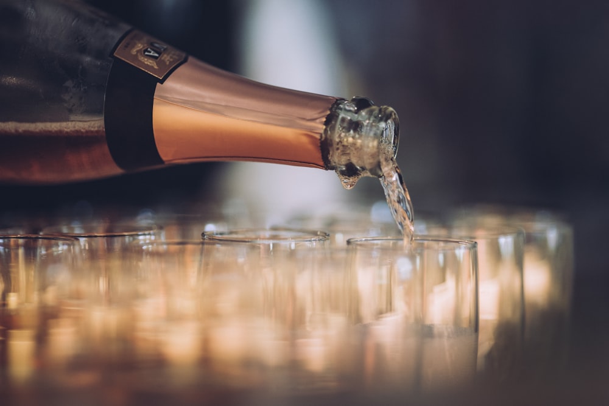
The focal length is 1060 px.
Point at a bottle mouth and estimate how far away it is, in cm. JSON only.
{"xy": [359, 139], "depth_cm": 45.3}
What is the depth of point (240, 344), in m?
0.42
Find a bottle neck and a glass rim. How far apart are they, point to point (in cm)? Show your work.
Bottle neck: pixel (236, 119), depth ≈ 48.8 cm
Glass rim: pixel (415, 239), depth ≈ 44.1 cm
Gap across the image ≈ 9.4 cm
Depth gap = 48.8 − 44.1 = 4.7 cm
Straight-line distance = √(gap across the image² + depth gap²) = √(9.4² + 4.7²) = 10.5 cm
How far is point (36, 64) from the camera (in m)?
0.52
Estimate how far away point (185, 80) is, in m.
0.51
